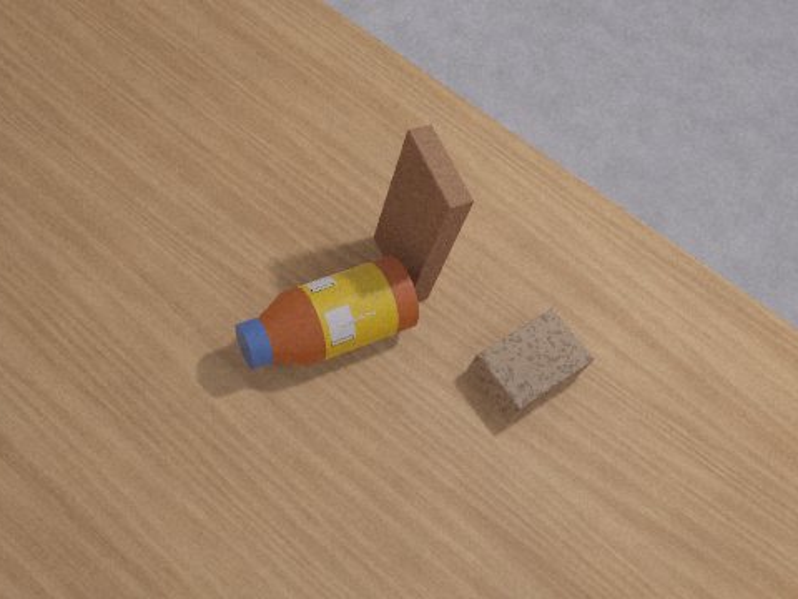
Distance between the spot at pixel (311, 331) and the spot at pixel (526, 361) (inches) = 5.5
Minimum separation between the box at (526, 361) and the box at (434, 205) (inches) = 2.2
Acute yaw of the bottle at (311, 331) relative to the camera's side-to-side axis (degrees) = 27
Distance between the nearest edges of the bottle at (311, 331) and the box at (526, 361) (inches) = 1.7
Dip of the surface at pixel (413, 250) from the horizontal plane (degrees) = 90
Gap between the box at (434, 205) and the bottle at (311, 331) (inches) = 0.4
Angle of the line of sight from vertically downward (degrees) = 30
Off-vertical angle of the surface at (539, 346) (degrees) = 90
